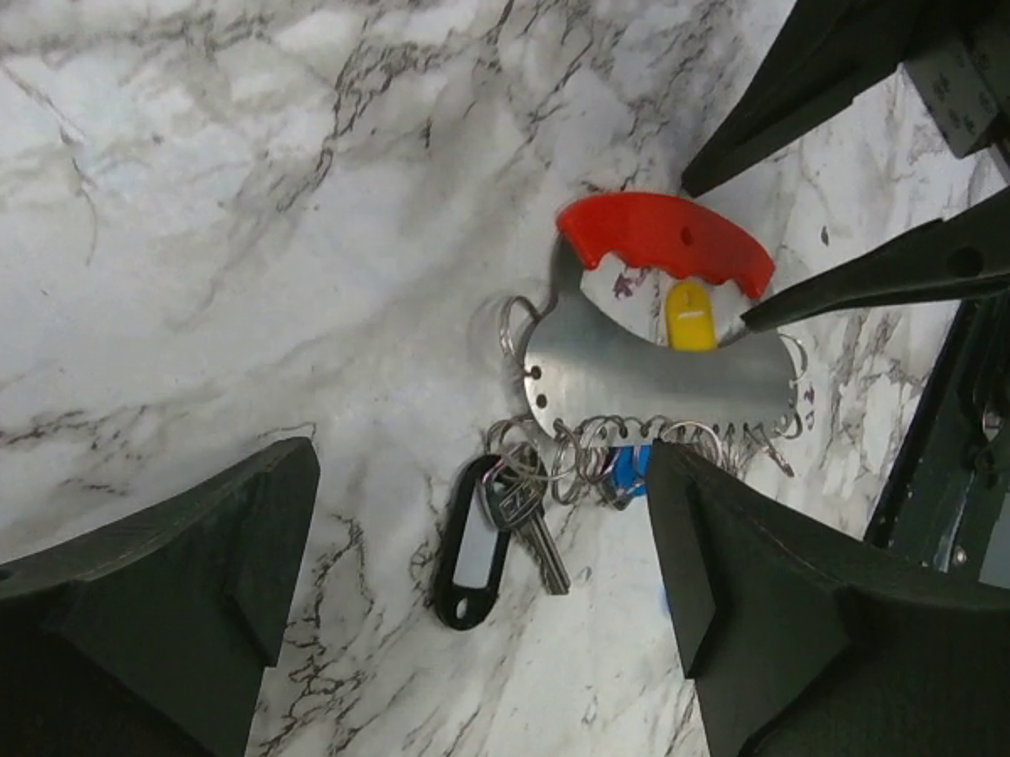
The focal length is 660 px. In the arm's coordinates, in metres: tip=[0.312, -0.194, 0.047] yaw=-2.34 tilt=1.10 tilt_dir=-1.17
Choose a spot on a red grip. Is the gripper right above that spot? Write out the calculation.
Red grip: at (663, 231)
Where the gripper would land: (408, 453)
Gap right in the image ≈ 0.096 m
Gap up in the image ≈ 0.076 m
Image right, in the arm's axes = (cos(yaw), sin(yaw)) = (cos(-2.34), sin(-2.34)) = (-0.696, -0.718)
Image up, in the arm's axes = (-sin(yaw), cos(yaw)) = (0.718, -0.696)
Move = gap right × image right + gap up × image up = 0.096 × (-0.696, -0.718) + 0.076 × (0.718, -0.696) = (-0.012, -0.122) m
New position = tip + move = (0.312, -0.194) + (-0.012, -0.122) = (0.300, -0.316) m
Length of the move = √((-0.012)² + (-0.122)²) = 0.123 m
Lined up (within 0.02 m)? 0.123 ≥ 0.02, so no
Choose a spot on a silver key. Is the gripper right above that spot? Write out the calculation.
Silver key: at (516, 510)
Where the gripper would land: (408, 453)
Gap right in the image ≈ 0.034 m
Gap up in the image ≈ -0.017 m
Image right, in the arm's axes = (cos(yaw), sin(yaw)) = (cos(-2.34), sin(-2.34)) = (-0.696, -0.718)
Image up, in the arm's axes = (-sin(yaw), cos(yaw)) = (0.718, -0.696)
Move = gap right × image right + gap up × image up = 0.034 × (-0.696, -0.718) + (-0.017) × (0.718, -0.696) = (-0.036, -0.013) m
New position = tip + move = (0.312, -0.194) + (-0.036, -0.013) = (0.276, -0.207) m
Length of the move = √((-0.036)² + (-0.013)²) = 0.038 m
Lined up (within 0.02 m)? 0.038 ≥ 0.02, so no
